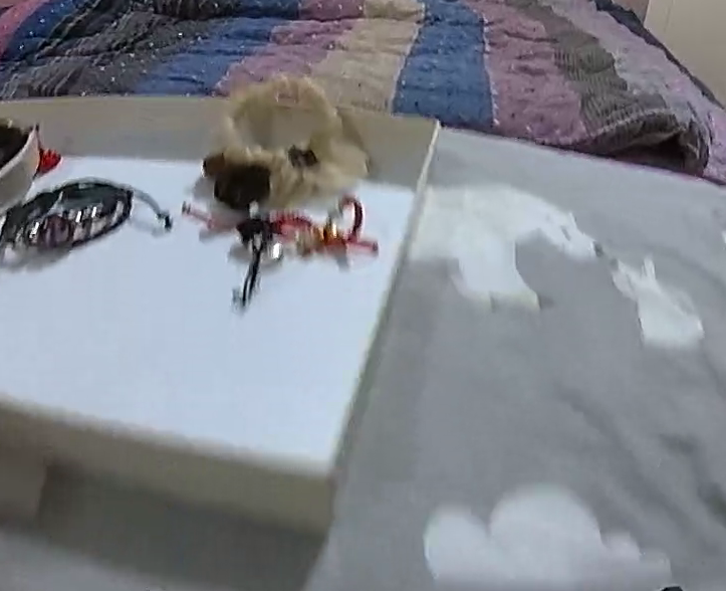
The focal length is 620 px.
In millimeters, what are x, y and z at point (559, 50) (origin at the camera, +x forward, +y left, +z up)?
(1335, -444, 596)

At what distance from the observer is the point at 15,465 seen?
195 millimetres

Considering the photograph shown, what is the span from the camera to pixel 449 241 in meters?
0.304

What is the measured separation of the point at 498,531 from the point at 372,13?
154.4cm

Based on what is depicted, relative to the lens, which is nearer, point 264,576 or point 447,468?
point 264,576

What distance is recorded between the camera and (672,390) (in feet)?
0.766

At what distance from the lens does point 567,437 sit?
0.215 metres

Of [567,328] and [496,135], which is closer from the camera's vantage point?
[567,328]

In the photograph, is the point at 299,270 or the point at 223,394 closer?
the point at 223,394

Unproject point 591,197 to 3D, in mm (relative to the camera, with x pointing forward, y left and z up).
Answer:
(354, -135, 63)

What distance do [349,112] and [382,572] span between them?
25.4cm

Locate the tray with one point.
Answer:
[205,433]

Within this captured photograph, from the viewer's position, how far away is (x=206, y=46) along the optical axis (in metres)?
1.287

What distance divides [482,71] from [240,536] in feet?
3.660

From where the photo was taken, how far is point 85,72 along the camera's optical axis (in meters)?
1.145

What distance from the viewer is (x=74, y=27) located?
144.5 cm

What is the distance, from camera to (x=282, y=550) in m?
0.177

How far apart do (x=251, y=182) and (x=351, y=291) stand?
8.4cm
